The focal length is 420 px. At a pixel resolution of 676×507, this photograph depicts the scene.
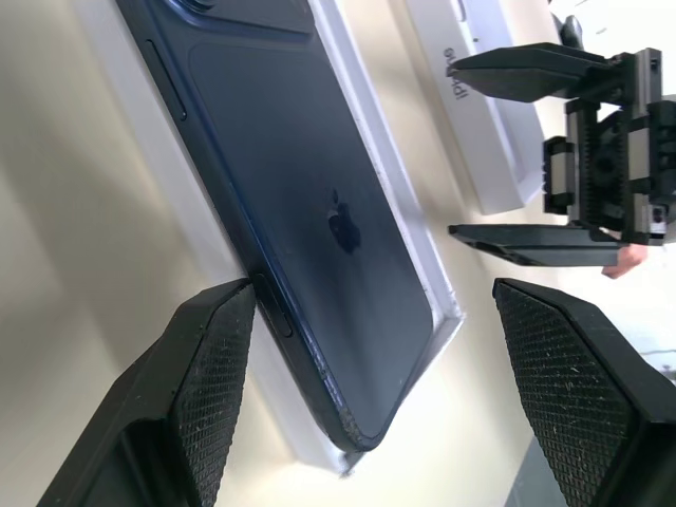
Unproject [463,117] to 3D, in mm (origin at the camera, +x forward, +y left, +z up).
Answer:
(291, -88, 96)

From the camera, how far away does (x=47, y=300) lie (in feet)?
0.297

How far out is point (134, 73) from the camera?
0.100 m

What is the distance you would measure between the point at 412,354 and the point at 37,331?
0.112 metres

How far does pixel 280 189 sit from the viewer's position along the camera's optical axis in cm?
10.7

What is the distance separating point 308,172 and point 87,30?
67mm

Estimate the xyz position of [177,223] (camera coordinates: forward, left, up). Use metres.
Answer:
(0.114, 0.044, 0.009)

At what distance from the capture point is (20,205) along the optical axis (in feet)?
0.296

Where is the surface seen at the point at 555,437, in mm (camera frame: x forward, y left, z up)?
(76, -40, -34)

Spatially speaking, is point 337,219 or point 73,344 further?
point 337,219

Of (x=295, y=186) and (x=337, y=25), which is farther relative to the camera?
(x=337, y=25)

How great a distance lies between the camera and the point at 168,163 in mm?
106

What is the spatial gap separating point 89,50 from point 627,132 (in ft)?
0.614

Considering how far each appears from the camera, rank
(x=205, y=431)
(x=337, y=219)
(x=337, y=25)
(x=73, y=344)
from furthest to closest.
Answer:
(x=337, y=25) > (x=337, y=219) > (x=73, y=344) > (x=205, y=431)

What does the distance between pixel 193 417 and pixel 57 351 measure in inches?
1.91

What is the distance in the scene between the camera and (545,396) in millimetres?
79

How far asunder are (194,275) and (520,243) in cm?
11.6

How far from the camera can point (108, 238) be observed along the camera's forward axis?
102mm

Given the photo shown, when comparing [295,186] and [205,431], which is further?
[295,186]

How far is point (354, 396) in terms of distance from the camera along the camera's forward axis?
10.9 cm

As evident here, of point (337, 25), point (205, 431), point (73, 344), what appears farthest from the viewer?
point (337, 25)

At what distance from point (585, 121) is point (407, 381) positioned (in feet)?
0.453

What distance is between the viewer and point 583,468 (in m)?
0.067
